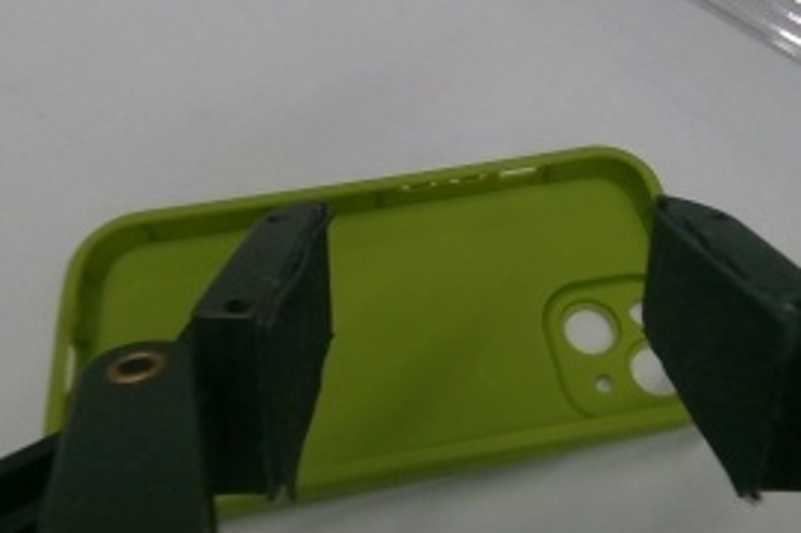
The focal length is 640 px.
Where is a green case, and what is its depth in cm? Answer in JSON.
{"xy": [487, 254], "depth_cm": 17.4}
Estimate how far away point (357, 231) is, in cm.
17.8
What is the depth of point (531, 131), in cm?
20.0
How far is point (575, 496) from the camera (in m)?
0.14
